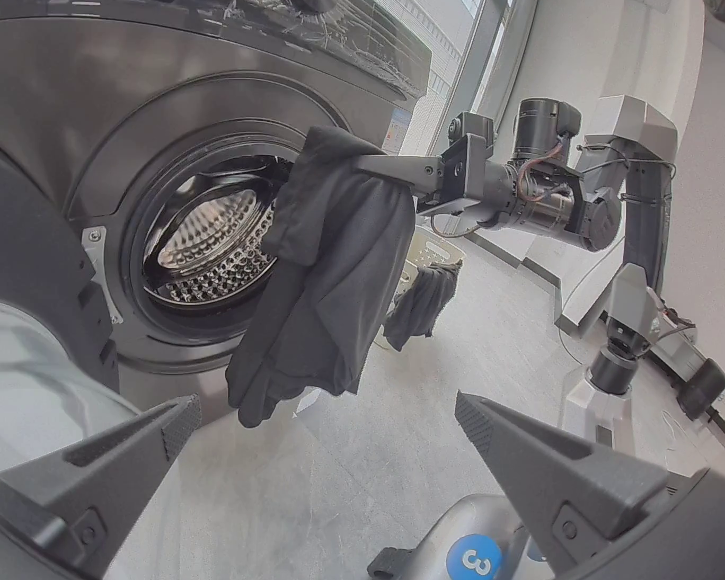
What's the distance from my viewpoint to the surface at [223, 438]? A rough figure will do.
It's 21 inches away.
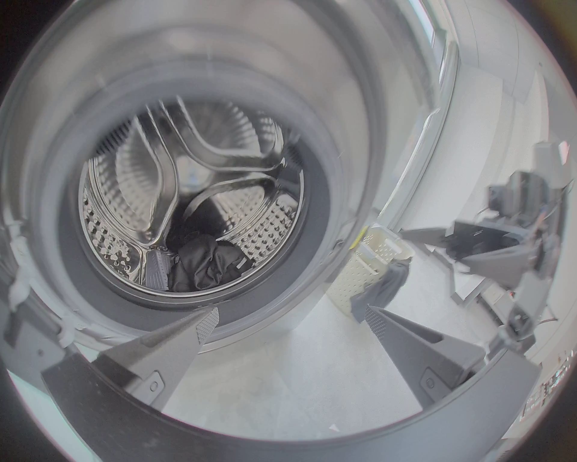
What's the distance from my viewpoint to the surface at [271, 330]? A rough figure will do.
It's 14 inches away.
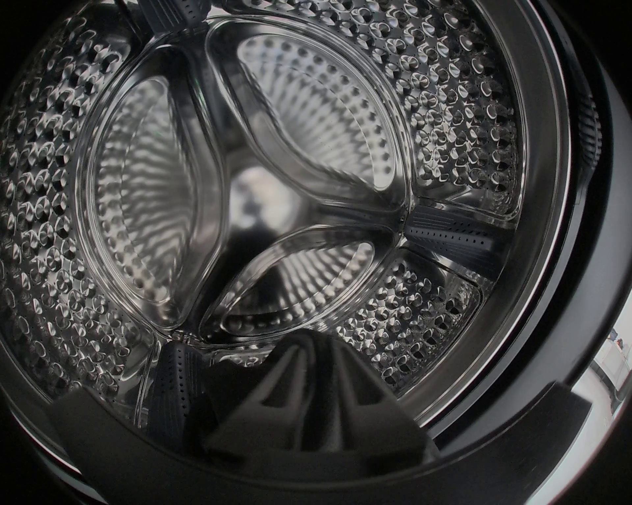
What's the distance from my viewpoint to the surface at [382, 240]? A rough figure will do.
It's 11 inches away.
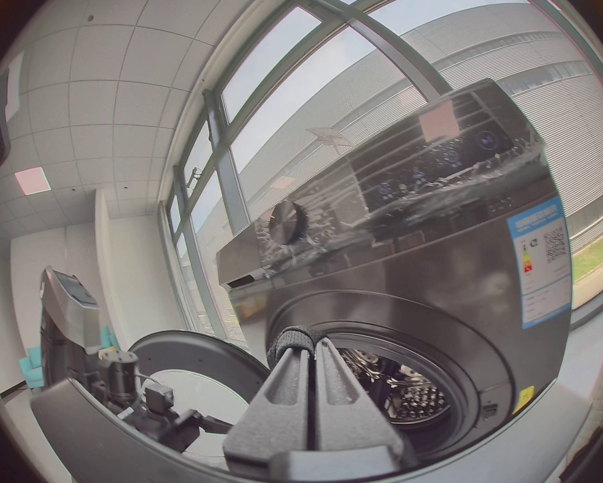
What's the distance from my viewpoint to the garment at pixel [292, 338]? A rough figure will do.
It's 3 inches away.
